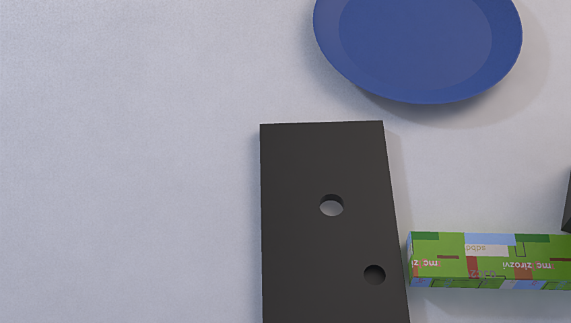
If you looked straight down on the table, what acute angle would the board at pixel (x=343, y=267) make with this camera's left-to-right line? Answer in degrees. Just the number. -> 88
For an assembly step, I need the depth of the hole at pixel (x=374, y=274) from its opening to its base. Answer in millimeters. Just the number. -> 7
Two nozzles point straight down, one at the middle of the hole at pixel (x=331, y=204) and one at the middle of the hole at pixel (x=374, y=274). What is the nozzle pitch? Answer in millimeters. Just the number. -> 62
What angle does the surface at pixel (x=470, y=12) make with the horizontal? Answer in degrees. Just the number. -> 0
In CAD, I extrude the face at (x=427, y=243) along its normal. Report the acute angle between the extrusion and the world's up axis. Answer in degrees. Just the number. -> 0
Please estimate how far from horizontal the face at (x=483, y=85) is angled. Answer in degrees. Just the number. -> 30
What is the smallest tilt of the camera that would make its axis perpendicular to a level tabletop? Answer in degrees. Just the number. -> 32
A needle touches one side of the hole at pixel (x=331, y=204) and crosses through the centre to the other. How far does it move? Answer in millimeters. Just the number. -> 19
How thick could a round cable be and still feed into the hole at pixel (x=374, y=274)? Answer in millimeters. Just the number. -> 15
